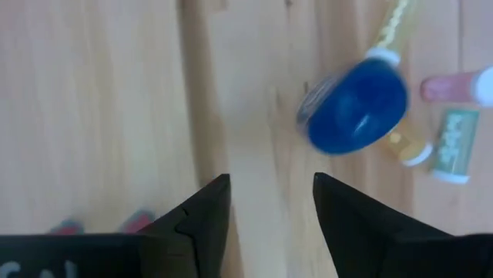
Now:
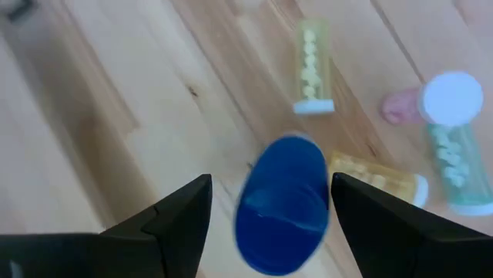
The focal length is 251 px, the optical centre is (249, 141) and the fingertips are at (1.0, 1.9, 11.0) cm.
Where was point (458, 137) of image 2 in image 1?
[463, 128]
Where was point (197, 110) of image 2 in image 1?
[285, 19]
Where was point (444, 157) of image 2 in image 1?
[446, 138]
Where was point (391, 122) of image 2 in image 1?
[425, 98]
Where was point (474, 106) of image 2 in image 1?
out of view
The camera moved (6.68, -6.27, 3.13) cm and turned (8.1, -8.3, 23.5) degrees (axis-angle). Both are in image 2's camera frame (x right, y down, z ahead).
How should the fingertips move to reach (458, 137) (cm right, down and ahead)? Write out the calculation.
In image 1: (463, 128)
Lens distortion: small
With the camera's turn undone = (463, 128) rotated by (-8.1, 8.3, -23.5) degrees = (508, 61)
Parallax in y = 61 − 137 = -76 px
Pixels from centre = 61 − 141 = -80 px
Depth = (focal length × move down − pixels from centre × move ahead) / parallax = (251 × (-6.27) − (-80) × 3.13) / (-76) = (-1573.77 − (-250.4)) / (-76) = -1323.37 / (-76) = 17.4 cm
Right of the camera ≈ 14.8 cm
Down from the camera ≈ -0.3 cm
Offset = (right, down, depth) − fingertips = (14.8, -0.3, 17.4) − (1.0, 1.9, 11.0) = (13.8, -2.2, 6.4) cm
Would closing now pinch that exact spot? no
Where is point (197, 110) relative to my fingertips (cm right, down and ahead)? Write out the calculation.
In image 1: (285, 19)
Lens distortion: small
With the camera's turn undone = (285, 19) rotated by (-8.1, 8.3, -23.5) degrees = (276, 47)
Parallax in x = 276 − 197 = 79 px
Pixels from centre = 276 − 249 = 27 px
Depth = (focal length × move right − pixels from centre × move ahead) / parallax = (251 × 6.68 − 27 × 3.13) / 79 = (1676.68 − 84.51) / 79 = 1592.17 / 79 = 20.2 cm
Right of the camera = (x − centre x) × depth / focal length = (197 − 249) × 20.2 / 251 = -4.2 cm
Down from the camera = (y − centre y) × depth / focal length = (110 − 141) × 20.2 / 251 = -2.5 cm
Offset = (right, down, depth) − fingertips = (-4.2, -2.5, 20.2) − (1.0, 1.9, 11.0) = (-5.2, -4.4, 9.2) cm
Would closing now pinch that exact spot? no
